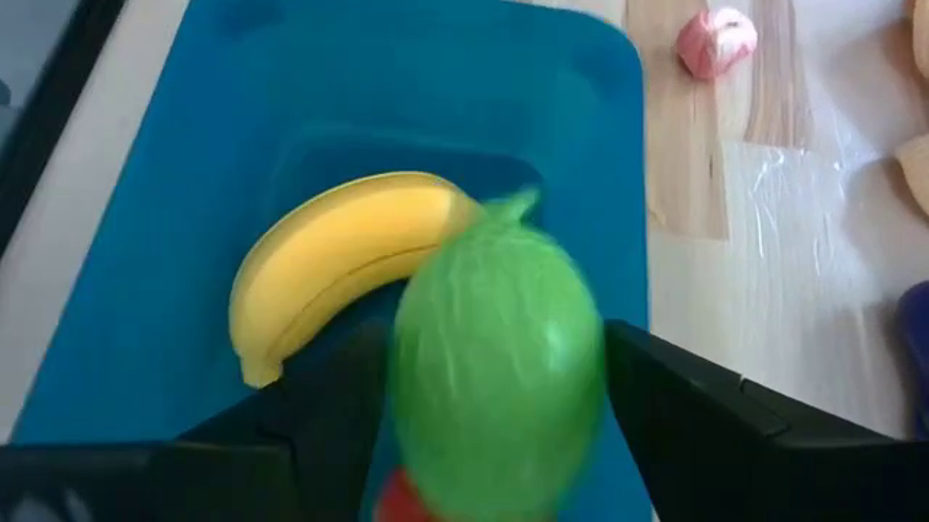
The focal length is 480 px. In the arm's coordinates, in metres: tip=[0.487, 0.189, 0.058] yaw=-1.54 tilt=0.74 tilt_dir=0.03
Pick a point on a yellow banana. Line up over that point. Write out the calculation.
Yellow banana: pixel (341, 261)
Spot straight below the gripper: (507, 339)
Gap right in the picture ~ -0.046 m
Gap up in the picture ~ 0.028 m
Picture right, in the arm's axes = (cos(yaw), sin(yaw)) = (cos(-1.54), sin(-1.54)) = (0.031, -1.000)
Picture up, in the arm's axes = (-sin(yaw), cos(yaw)) = (1.000, 0.031)
Move = gap right * picture right + gap up * picture up = -0.046 * (0.031, -1.000) + 0.028 * (1.000, 0.031) = (0.027, 0.047) m
Goal = tip + move = (0.487, 0.189) + (0.027, 0.047) = (0.514, 0.236) m
Distance to move = sqrt(0.027**2 + 0.047**2) = 0.054 m
Lined up already (within 0.02 m)? 0.054 >= 0.02, so no
